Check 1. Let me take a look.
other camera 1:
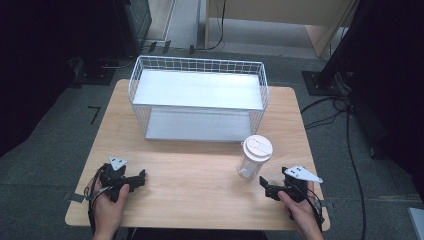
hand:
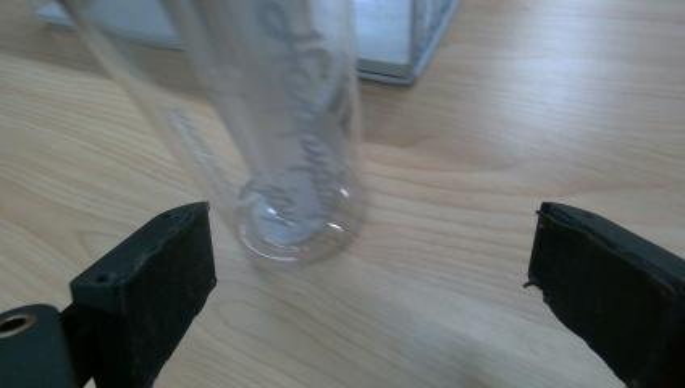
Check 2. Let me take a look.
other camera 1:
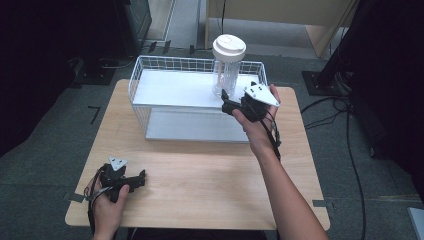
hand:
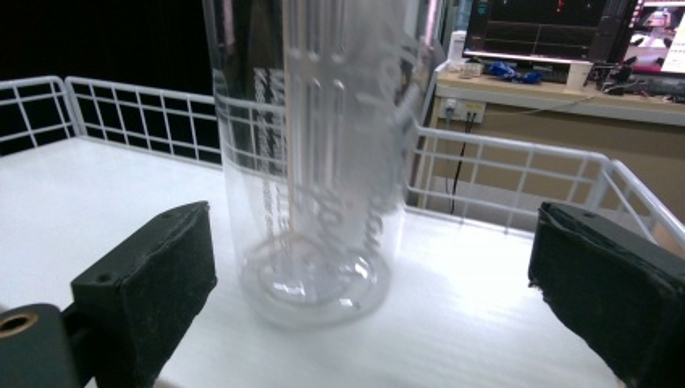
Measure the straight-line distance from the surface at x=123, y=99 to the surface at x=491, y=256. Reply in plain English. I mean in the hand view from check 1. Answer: Looks like 0.28 m.
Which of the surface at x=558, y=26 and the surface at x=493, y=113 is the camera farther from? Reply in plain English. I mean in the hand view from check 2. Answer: Probably the surface at x=558, y=26.
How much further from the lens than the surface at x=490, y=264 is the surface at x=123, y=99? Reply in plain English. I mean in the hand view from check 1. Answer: 0.11 m more distance.
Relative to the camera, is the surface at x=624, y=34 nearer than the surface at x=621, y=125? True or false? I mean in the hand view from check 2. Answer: false
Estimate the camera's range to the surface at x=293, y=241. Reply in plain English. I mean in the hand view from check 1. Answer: The depth is 0.18 m.
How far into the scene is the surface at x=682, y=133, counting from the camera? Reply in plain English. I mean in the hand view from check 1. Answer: 0.19 m or so.
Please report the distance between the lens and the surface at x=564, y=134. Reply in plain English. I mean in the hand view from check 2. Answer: It's about 1.33 m away.
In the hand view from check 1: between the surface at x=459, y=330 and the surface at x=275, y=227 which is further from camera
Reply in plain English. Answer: The surface at x=275, y=227 is more distant.
